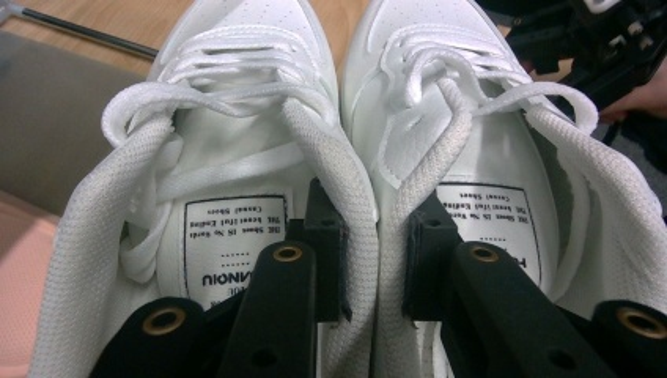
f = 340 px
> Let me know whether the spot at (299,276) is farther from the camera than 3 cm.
yes
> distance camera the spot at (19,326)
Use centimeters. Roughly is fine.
18 cm
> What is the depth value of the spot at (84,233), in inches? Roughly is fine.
3 in
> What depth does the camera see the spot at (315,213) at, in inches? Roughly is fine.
3 in
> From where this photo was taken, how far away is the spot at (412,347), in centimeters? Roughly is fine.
8 cm
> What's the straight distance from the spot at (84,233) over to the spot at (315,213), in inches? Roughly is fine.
2 in
